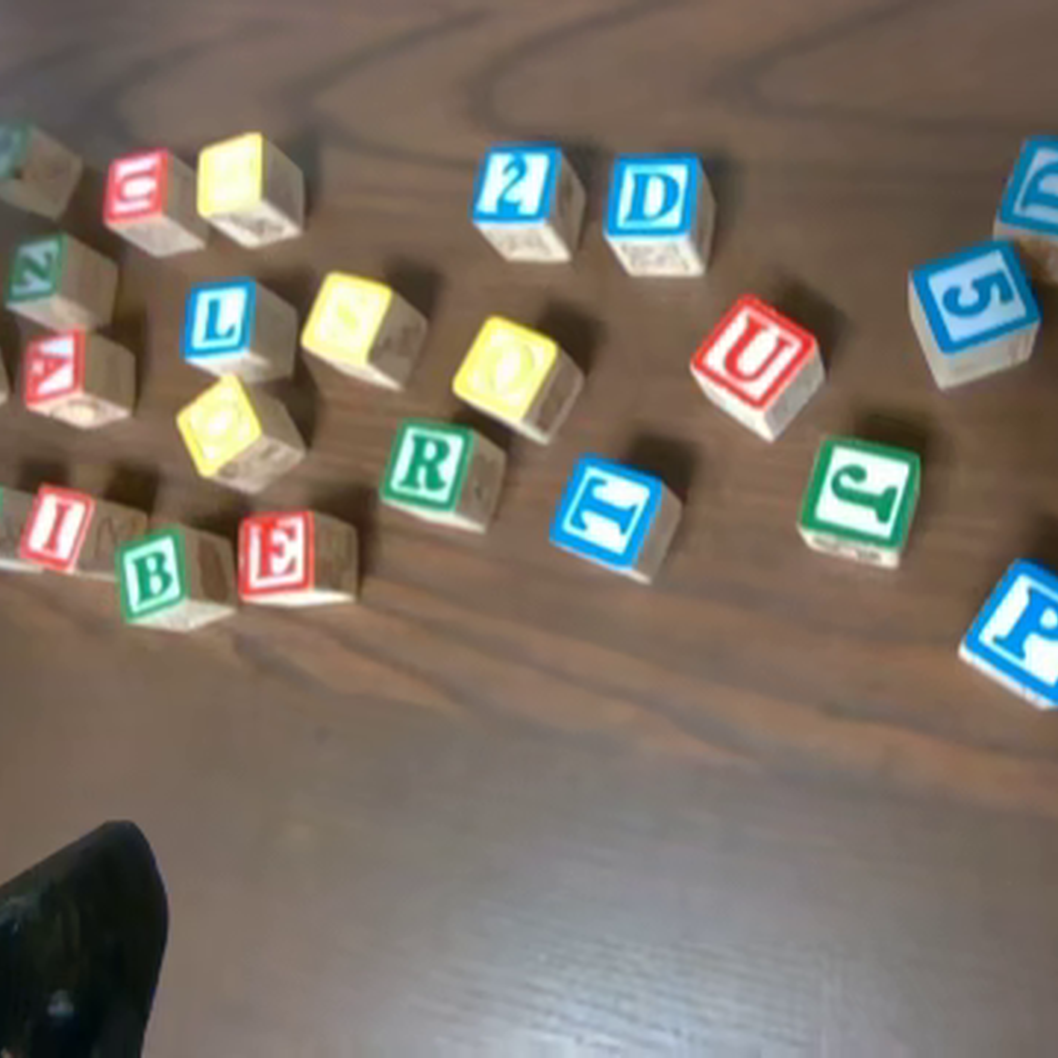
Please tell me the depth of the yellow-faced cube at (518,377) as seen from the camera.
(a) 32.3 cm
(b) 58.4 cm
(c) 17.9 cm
(a)
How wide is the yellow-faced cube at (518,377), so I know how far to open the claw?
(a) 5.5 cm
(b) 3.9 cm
(b)
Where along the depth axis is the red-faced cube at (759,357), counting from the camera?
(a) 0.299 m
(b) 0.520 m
(a)
